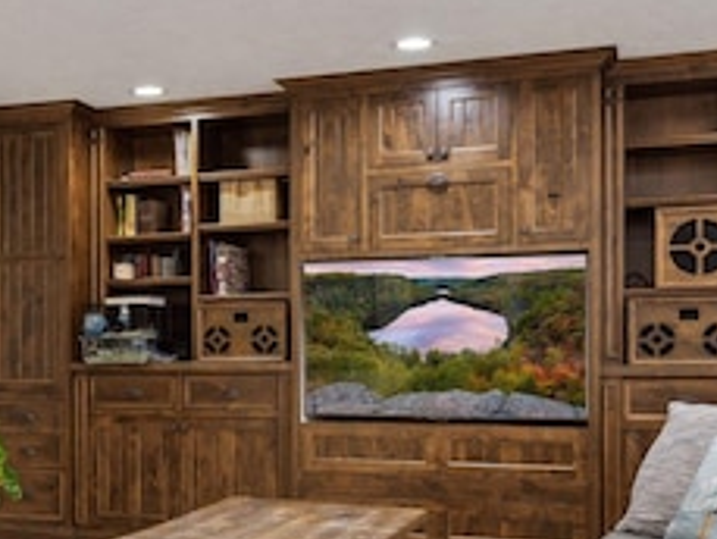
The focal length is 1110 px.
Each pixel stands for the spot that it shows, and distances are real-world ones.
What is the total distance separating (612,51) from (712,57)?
0.47 meters

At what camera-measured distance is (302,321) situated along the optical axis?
5.59 metres

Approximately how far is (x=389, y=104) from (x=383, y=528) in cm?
254

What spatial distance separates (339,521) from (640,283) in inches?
95.6

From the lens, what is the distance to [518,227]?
17.7 feet

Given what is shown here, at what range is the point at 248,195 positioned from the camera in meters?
5.95

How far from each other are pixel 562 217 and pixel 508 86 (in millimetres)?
664

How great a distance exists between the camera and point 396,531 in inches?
141

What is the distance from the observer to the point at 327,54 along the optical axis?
17.1 feet

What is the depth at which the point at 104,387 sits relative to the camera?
5803mm

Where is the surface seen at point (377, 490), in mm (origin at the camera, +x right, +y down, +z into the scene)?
(77, 1055, 5361)

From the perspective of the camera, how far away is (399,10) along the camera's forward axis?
460 centimetres

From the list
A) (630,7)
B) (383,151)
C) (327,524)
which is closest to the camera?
(327,524)

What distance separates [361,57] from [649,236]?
5.39 feet

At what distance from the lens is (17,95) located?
575cm

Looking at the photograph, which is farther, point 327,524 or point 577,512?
point 577,512

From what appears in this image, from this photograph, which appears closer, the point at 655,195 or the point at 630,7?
the point at 630,7

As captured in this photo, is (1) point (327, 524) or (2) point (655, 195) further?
(2) point (655, 195)

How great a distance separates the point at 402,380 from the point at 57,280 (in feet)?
6.35

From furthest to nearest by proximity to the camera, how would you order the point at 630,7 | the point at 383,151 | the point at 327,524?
the point at 383,151 → the point at 630,7 → the point at 327,524

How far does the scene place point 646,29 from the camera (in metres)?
5.05

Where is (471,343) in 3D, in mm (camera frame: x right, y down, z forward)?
(503, 352, 5404)
